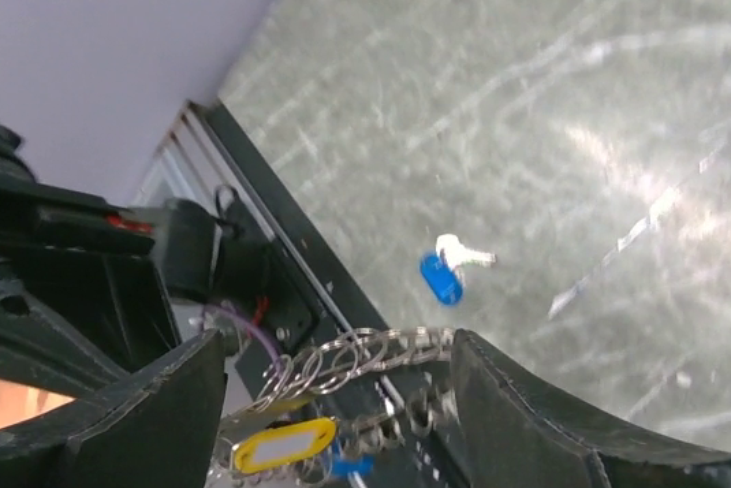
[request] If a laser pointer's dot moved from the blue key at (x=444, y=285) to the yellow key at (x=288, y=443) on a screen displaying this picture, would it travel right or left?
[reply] Left.
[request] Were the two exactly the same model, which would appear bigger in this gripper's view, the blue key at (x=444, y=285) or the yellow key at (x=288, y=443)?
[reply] The yellow key.
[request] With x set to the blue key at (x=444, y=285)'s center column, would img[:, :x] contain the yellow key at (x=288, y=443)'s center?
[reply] Yes.
